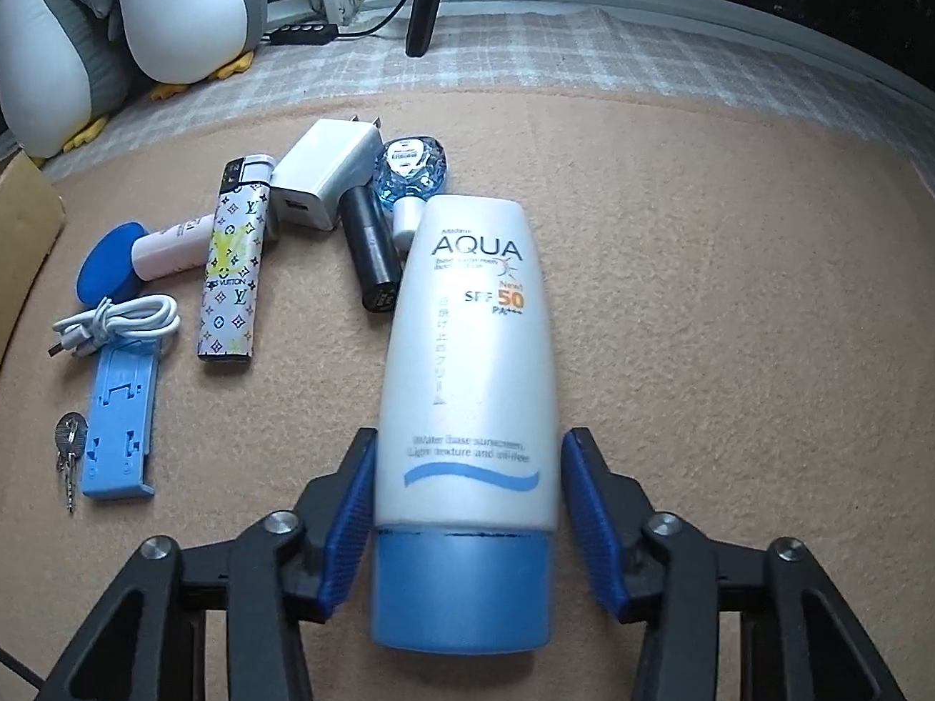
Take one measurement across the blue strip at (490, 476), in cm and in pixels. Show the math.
Actual size ≈ 3.0 cm
Edges: (406, 473), (538, 479)
Size in pixels = sqrt((538 - 406)^2 + (479 - 473)^2) = 132 px
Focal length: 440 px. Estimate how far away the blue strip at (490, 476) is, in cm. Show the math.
Distance from the camera = focal length * actual size / size in pixels = 440 * 3.0 / 132 = 10.0 cm
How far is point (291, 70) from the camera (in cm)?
26.9
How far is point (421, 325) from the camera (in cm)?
11.5
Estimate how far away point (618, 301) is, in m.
0.153
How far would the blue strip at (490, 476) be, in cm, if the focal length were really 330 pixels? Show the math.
Distance from the camera = focal length * actual size / size in pixels = 330 * 3.0 / 132 = 7.5 cm
